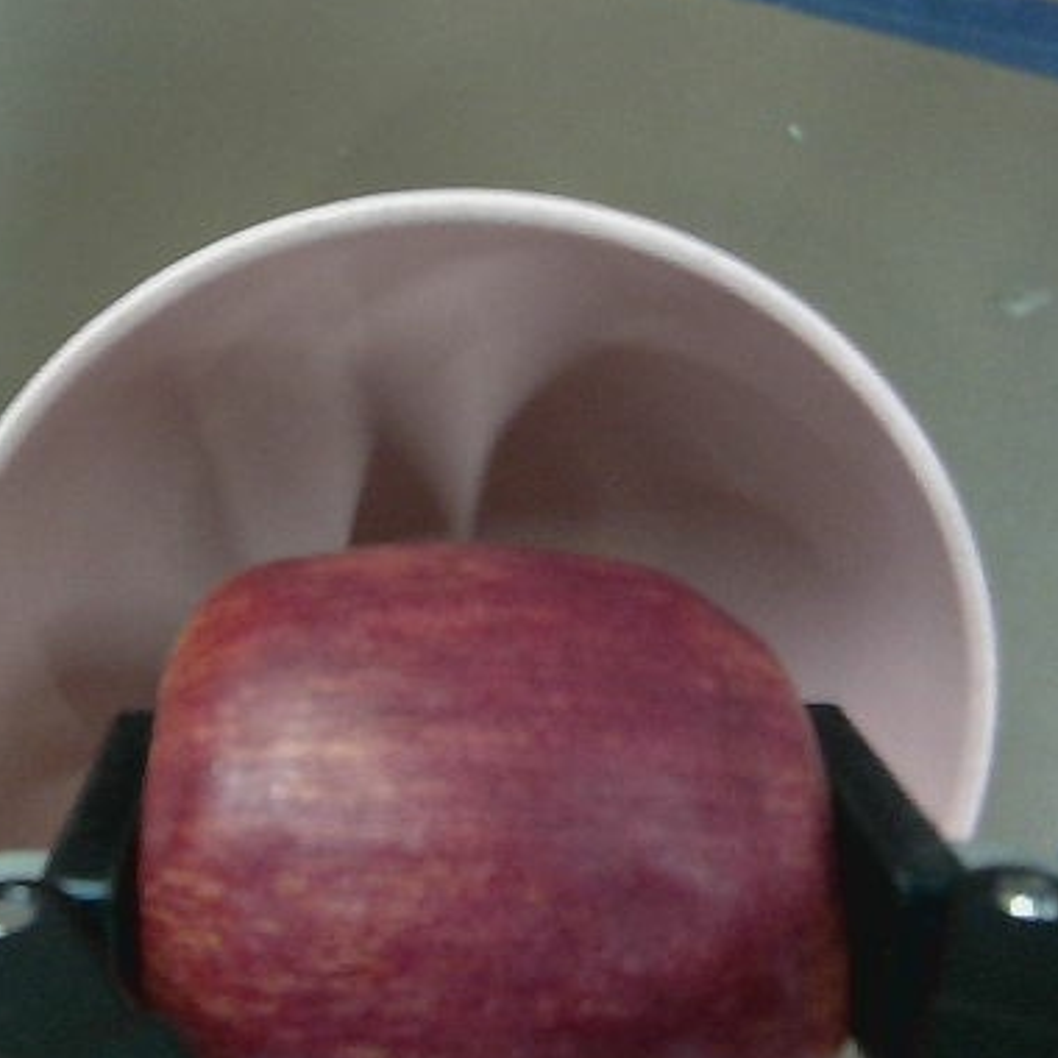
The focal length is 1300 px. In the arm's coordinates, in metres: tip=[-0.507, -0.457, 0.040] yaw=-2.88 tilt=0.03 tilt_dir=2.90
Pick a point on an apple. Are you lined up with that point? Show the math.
Apple: at (485, 758)
Spot straight below the gripper: (473, 776)
Error right in the image ≈ -0.001 m
Error up in the image ≈ 0.019 m
Image right, in the arm's axes = (cos(yaw), sin(yaw)) = (cos(-2.88), sin(-2.88)) = (-0.966, -0.259)
Image up, in the arm's axes = (-sin(yaw), cos(yaw)) = (0.259, -0.966)
Move = error right × image right + error up × image up = -0.001 × (-0.966, -0.259) + 0.019 × (0.259, -0.966) = (0.006, -0.018) m
New position = tip + move = (-0.507, -0.457) + (0.006, -0.018) = (-0.501, -0.475) m
Distance to move = √(0.006² + (-0.018)²) = 0.019 m
Lined up (within 0.02 m)? 0.019 < 0.02, so yes
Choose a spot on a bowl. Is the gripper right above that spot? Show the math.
Bowl: at (302, 396)
Spot straight below the gripper: (473, 776)
Error right in the image ≈ -0.022 m
Error up in the image ≈ 0.040 m
Image right, in the arm's axes = (cos(yaw), sin(yaw)) = (cos(-2.88), sin(-2.88)) = (-0.966, -0.259)
Image up, in the arm's axes = (-sin(yaw), cos(yaw)) = (0.259, -0.966)
Move = error right × image right + error up × image up = -0.022 × (-0.966, -0.259) + 0.040 × (0.259, -0.966) = (0.032, -0.033) m
New position = tip + move = (-0.507, -0.457) + (0.032, -0.033) = (-0.475, -0.490) m
Distance to move = √(0.032² + (-0.033)²) = 0.046 m
Lined up (within 0.02 m)? 0.046 ≥ 0.02, so no
